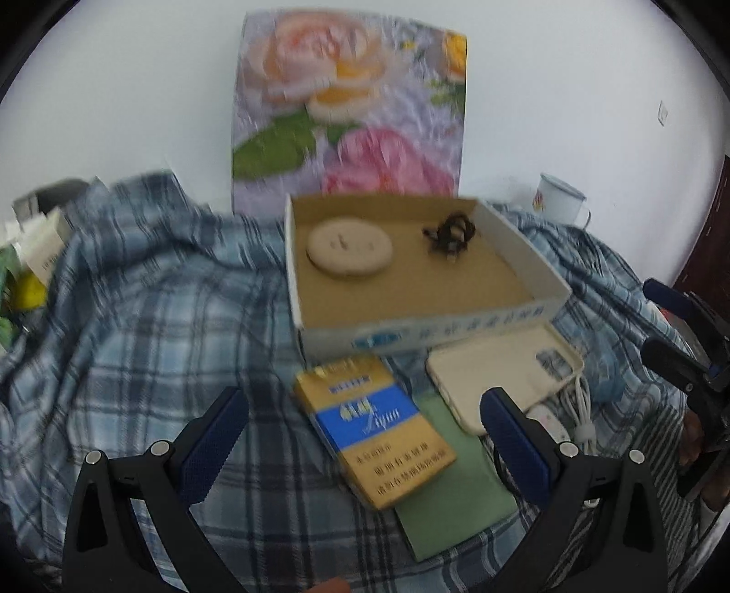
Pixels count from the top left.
The camera sees the cigarette pack located at (374, 429) at a depth of 131mm.
The actual distance between the spot at (535, 324) and the spot at (165, 339) is close to 312mm.
The real-world distance between the spot at (148, 154) and the cigarette pack located at (374, 429) is approximately 458mm.
Relative to the camera, the spot at (191, 147) sits at a depth of 298mm.
The distance separating the spot at (263, 162) and the spot at (505, 174) is roughly 458mm.
The spot at (505, 174) lies at roughly 471mm from the camera.
